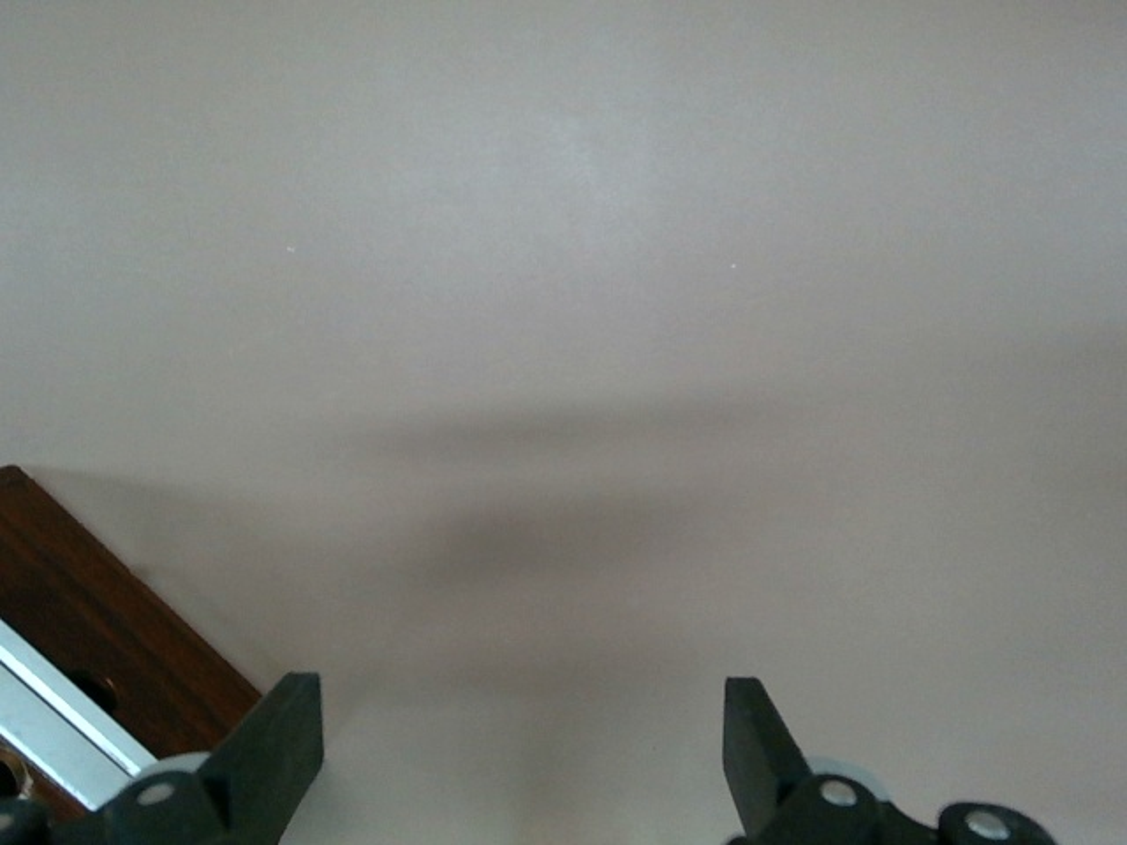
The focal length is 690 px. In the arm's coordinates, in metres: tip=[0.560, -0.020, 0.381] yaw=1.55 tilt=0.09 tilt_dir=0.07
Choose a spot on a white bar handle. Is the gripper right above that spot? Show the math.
White bar handle: at (55, 712)
Where the gripper would land: (545, 377)
Error right in the picture: about -0.301 m
Error up in the picture: about -0.174 m
Picture right, in the arm's axes = (cos(yaw), sin(yaw)) = (cos(1.55), sin(1.55)) = (0.021, 1.000)
Picture up, in the arm's axes = (-sin(yaw), cos(yaw)) = (-1.000, 0.021)
Move = error right * picture right + error up * picture up = -0.301 * (0.021, 1.000) + (-0.174) * (-1.000, 0.021) = (0.168, -0.305) m
Goal = tip + move = (0.560, -0.020) + (0.168, -0.305) = (0.728, -0.325) m
Length of the move = sqrt(0.168^2 + (-0.305)^2) = 0.348 m
Lined up (within 0.02 m)? 0.348 >= 0.02, so no
